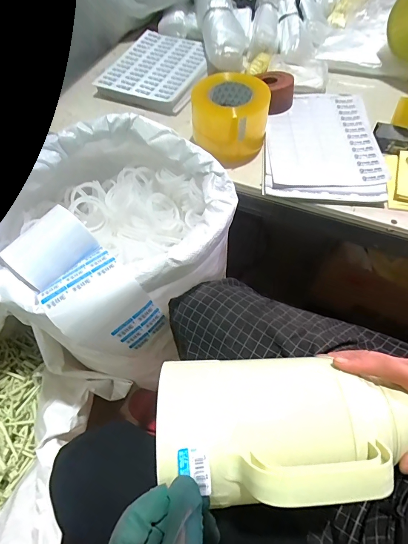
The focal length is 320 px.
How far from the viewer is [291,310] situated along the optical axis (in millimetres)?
472

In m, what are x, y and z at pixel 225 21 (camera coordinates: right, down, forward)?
(0.050, -0.592, 0.762)

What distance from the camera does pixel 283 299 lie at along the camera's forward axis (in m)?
1.112

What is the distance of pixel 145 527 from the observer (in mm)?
235

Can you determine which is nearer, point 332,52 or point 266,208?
point 266,208

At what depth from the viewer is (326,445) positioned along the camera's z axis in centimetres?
26.8

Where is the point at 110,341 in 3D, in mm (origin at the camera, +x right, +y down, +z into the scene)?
(-130, 98, 452)

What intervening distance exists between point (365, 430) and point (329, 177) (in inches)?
16.27

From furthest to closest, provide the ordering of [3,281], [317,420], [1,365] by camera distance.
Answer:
[1,365]
[3,281]
[317,420]

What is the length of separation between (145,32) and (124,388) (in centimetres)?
90.2

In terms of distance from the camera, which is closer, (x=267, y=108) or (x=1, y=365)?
(x=267, y=108)

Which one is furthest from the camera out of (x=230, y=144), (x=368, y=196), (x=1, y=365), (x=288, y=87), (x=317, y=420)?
(x=1, y=365)

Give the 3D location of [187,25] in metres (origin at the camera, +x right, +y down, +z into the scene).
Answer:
(-0.046, -0.671, 0.879)

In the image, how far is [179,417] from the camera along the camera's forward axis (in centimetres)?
28.4

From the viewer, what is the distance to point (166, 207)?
0.583 meters

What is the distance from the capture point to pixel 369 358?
314 millimetres

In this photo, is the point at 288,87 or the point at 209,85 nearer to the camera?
the point at 209,85

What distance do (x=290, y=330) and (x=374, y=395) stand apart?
0.138 metres

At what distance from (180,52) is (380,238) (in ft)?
2.129

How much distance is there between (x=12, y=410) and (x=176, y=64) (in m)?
0.922

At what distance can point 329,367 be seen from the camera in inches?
12.62

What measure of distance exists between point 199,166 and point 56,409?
504 mm

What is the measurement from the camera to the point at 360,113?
0.645m
